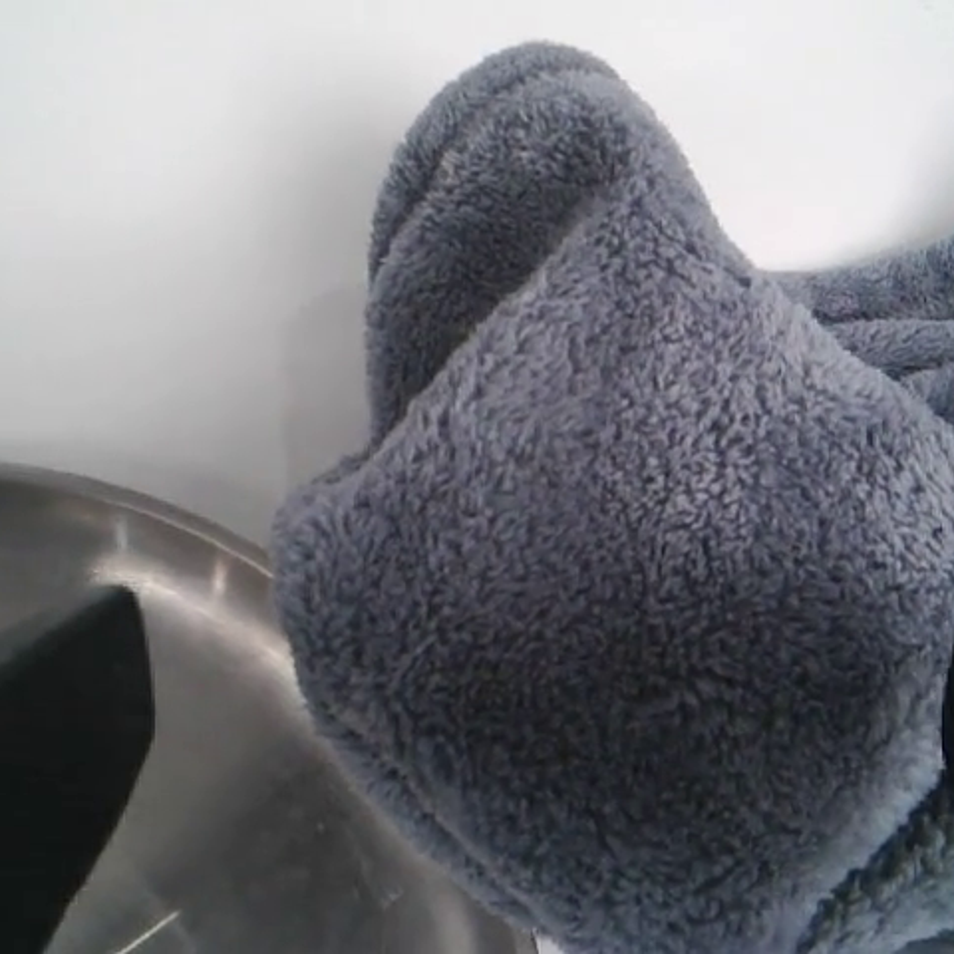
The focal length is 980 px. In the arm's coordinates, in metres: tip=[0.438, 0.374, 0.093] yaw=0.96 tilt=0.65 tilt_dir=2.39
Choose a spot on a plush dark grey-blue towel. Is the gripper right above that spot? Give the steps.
Plush dark grey-blue towel: pixel (658, 539)
Spot straight below the gripper: (534, 712)
Error right in the image ≈ 0.016 m
Error up in the image ≈ 0.024 m
Image right, in the arm's axes = (cos(yaw), sin(yaw)) = (cos(0.96), sin(0.96)) = (0.574, 0.819)
Image up, in the arm's axes = (-sin(yaw), cos(yaw)) = (-0.819, 0.574)
Move = error right × image right + error up × image up = 0.016 × (0.574, 0.819) + 0.024 × (-0.819, 0.574) = (-0.010, 0.027) m
Target = tip + move = (0.438, 0.374) + (-0.010, 0.027) = (0.428, 0.401) m
Length of the move = √((-0.010)² + 0.027²) = 0.029 m
Lined up (within 0.02 m)? 0.029 ≥ 0.02, so no
